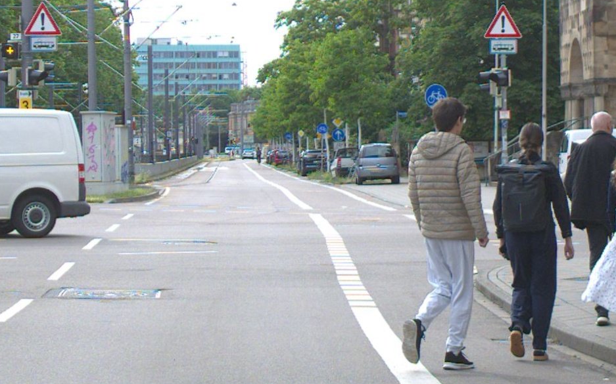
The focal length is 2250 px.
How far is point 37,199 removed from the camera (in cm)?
3376

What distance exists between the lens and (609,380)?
14.5m

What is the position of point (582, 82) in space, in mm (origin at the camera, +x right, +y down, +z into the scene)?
(9549, -3812, 78747)

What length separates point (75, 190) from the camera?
34324 mm

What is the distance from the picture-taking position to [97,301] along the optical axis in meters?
21.6

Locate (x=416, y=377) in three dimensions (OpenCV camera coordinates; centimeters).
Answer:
(70, 119, 1460)

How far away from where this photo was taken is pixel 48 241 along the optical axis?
105ft

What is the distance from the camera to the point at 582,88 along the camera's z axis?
7867 cm

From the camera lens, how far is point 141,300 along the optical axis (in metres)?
21.7

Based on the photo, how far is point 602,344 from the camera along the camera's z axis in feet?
55.7

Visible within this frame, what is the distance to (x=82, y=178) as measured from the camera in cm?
3406
